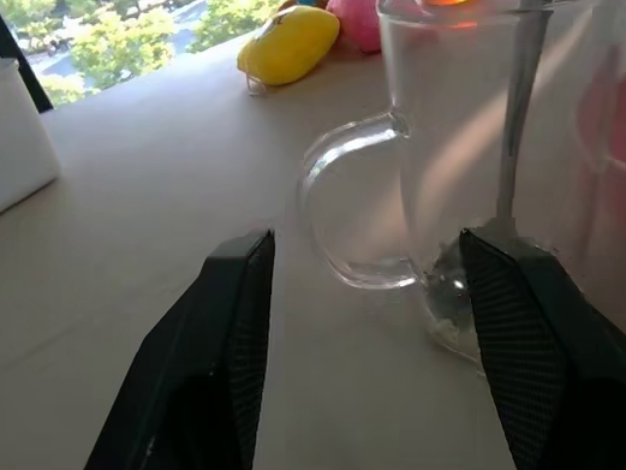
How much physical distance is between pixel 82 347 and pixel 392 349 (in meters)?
0.14

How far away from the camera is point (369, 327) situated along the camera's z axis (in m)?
0.18

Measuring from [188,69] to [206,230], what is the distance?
33.7 cm

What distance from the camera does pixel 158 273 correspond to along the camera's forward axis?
0.25 m

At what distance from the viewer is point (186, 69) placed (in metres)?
0.54

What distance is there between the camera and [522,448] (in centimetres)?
7.4

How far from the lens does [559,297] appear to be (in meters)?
0.07

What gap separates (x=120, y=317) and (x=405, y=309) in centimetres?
13.2

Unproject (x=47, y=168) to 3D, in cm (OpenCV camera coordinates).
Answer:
(-20.1, -5.0, 36.6)

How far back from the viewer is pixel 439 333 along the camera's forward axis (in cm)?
16.8

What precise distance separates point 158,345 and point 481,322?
58 millimetres

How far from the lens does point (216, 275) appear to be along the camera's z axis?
7.7cm

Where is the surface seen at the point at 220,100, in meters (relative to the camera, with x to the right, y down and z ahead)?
(-0.082, -0.121, 0.432)

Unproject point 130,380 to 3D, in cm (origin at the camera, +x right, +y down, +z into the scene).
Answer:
(-2.5, 2.0, 6.7)

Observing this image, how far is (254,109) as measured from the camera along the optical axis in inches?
15.60

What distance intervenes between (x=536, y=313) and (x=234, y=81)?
1.446 ft

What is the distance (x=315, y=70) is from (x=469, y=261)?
38.0cm

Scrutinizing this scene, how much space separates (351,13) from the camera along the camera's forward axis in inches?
16.90
